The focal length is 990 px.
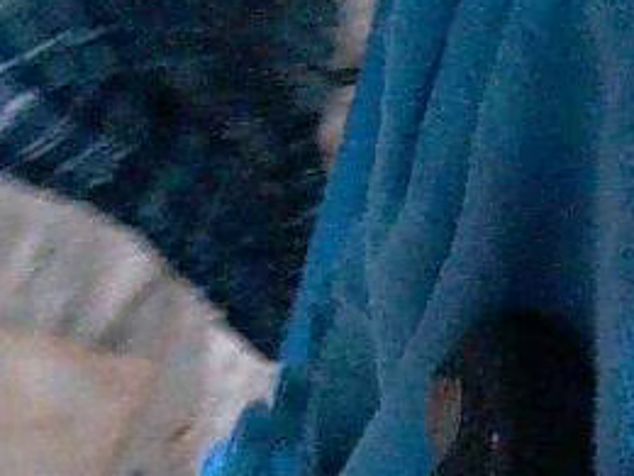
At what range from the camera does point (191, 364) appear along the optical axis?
0.911 metres

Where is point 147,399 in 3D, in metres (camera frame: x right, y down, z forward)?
(-0.147, 0.143, 0.902)

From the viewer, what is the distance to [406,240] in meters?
0.109

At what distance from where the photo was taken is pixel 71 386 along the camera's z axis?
0.927 m

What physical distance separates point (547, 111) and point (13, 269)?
97.6 centimetres

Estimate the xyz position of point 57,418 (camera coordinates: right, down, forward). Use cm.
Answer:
(-22.5, 16.1, 91.4)

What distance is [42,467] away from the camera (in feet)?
2.929

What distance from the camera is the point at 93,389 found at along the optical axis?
3.021 ft

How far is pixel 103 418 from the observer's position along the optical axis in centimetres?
90.3

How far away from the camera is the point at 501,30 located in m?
0.092

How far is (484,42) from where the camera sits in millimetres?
96

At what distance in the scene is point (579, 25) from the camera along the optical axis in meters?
0.076

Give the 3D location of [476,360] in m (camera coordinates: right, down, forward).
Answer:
(0.014, 0.011, 0.085)
